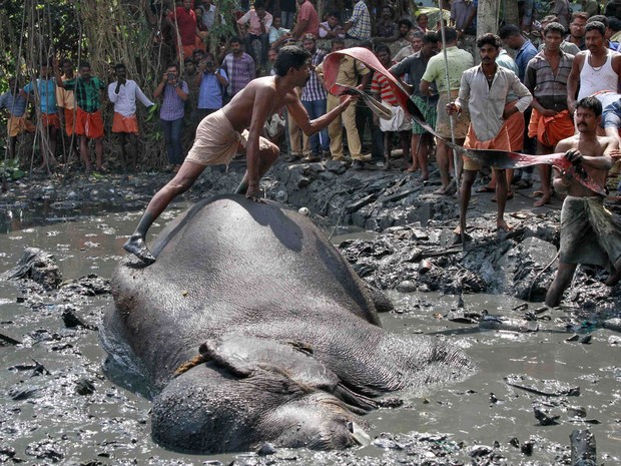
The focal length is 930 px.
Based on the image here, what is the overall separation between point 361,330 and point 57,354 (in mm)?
2422

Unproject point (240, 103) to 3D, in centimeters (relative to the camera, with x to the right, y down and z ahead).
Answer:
(-55, -101, 726)

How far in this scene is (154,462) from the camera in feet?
15.6

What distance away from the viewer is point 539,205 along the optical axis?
9828 mm

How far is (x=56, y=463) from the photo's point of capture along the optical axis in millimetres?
4844

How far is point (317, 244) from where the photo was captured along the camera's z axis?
6562 mm

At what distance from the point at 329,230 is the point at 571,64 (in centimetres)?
351

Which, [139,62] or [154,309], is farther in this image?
[139,62]

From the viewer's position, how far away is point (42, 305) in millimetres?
8141

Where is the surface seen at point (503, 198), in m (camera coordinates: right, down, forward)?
(1.88, -0.33, 9.04)

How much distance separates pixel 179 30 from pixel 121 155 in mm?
2454

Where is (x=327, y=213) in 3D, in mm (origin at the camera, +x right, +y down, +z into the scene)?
(226, -260, 12648)

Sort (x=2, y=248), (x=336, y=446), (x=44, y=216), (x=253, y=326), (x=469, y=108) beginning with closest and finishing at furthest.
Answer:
(x=336, y=446) → (x=253, y=326) → (x=469, y=108) → (x=2, y=248) → (x=44, y=216)

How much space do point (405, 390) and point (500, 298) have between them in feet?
9.51

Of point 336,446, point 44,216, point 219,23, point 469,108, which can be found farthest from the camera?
point 219,23

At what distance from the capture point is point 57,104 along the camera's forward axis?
1644 centimetres

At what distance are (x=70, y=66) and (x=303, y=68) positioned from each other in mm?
10561

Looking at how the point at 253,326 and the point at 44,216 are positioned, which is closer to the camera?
the point at 253,326

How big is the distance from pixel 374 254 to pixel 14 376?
413cm

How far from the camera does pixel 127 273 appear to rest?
265 inches

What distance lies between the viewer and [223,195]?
6953 mm

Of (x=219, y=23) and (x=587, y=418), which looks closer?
(x=587, y=418)

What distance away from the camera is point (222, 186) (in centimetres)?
1479
